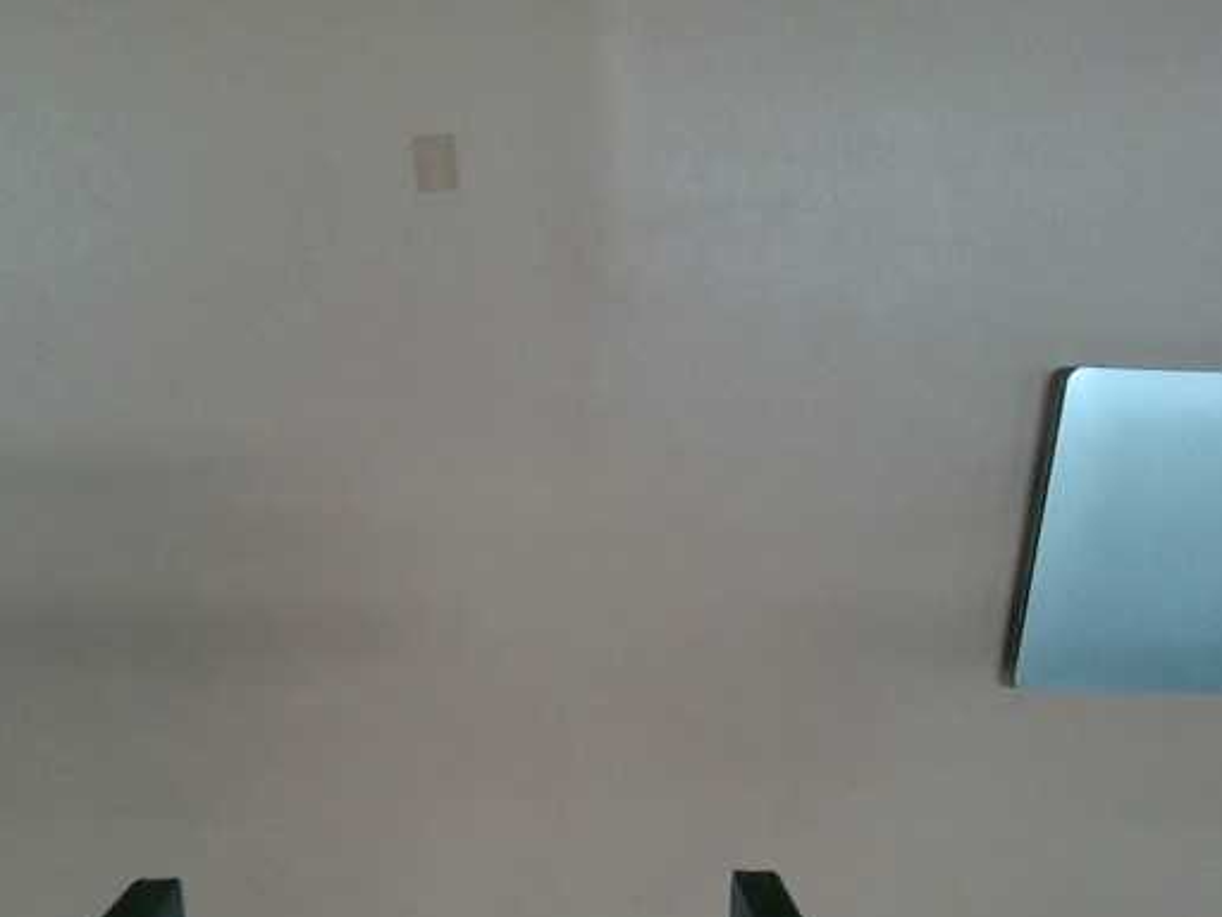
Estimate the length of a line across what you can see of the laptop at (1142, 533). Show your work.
Actual size ≈ 21.3 cm
Edges: (1142, 371), (1142, 691)
Size in pixels = 691 - 371 = 320 px
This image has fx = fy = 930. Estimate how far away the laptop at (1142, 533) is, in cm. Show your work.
Depth = focal length * actual size / size in pixels = 930 * 21.3 / 320 = 61.9 cm
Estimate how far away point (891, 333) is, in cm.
55.1
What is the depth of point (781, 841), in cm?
63.1
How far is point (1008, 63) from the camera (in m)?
0.518
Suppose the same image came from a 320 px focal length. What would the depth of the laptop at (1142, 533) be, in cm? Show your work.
Depth = focal length * actual size / size in pixels = 320 * 21.3 / 320 = 21.3 cm
